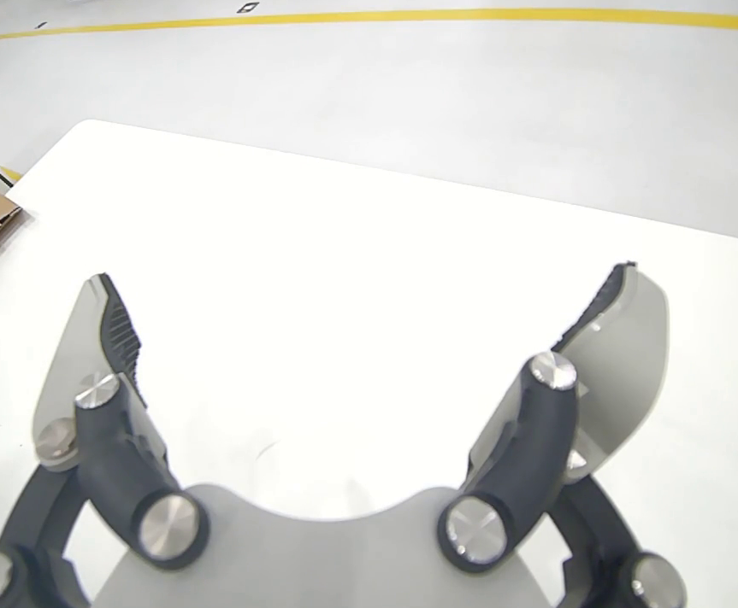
1. quick q: pixel x=420, y=196 under 280 mm from the cam?
No.
2. Please tell me the depth of pixel x=705, y=201 as seen from the camera.
999 mm.
3. Distance of pixel x=143, y=148 from the lens?
574 mm.
4. Compute the depth of pixel x=306, y=580 in camera coordinates.
57 mm.
5. Seen from the camera, which is farther off, pixel x=337, y=307 or pixel x=538, y=160?
Pixel x=538, y=160.
